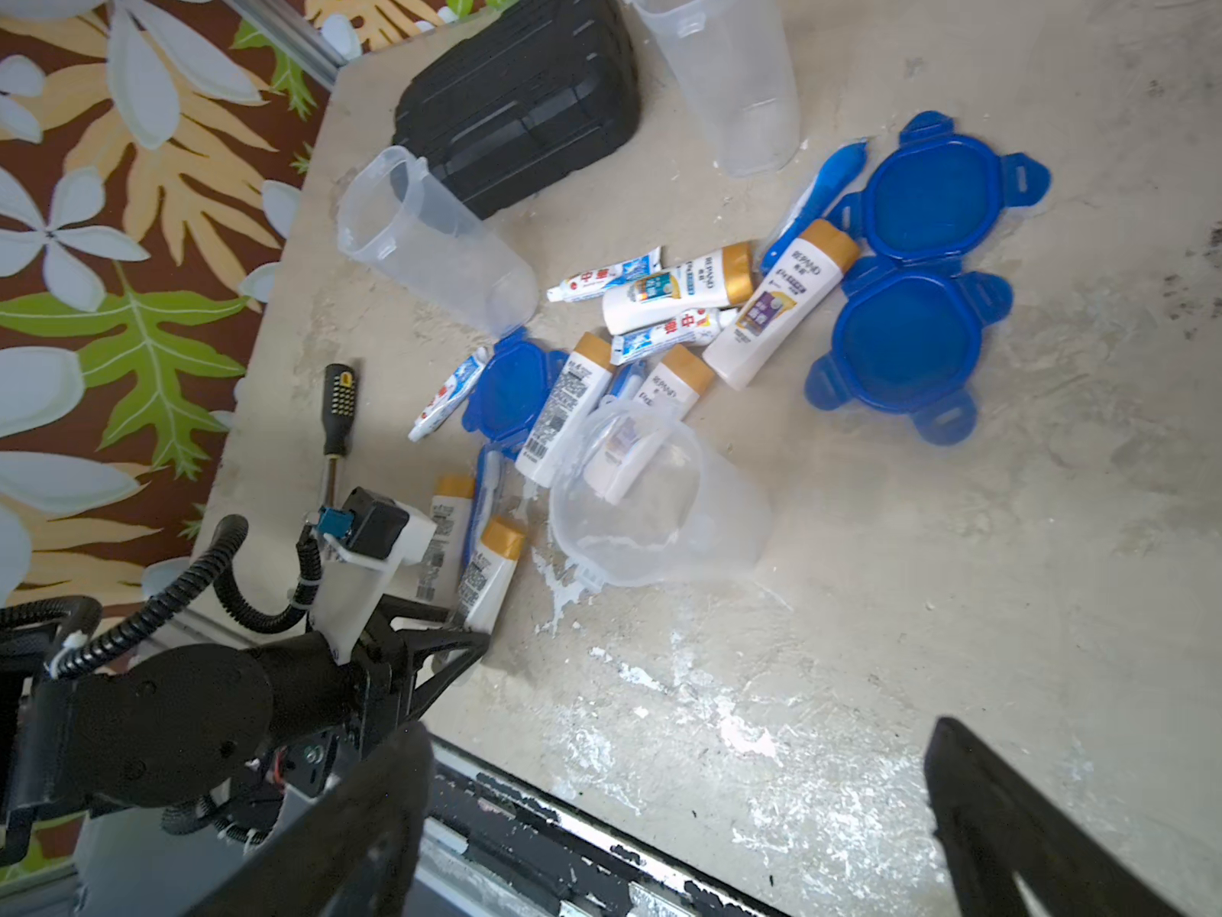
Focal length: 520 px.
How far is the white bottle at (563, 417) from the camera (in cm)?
38.8
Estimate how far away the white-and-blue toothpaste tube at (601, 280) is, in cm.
45.8
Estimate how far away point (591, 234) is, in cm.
46.6
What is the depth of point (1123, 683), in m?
0.26
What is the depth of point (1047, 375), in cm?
29.7
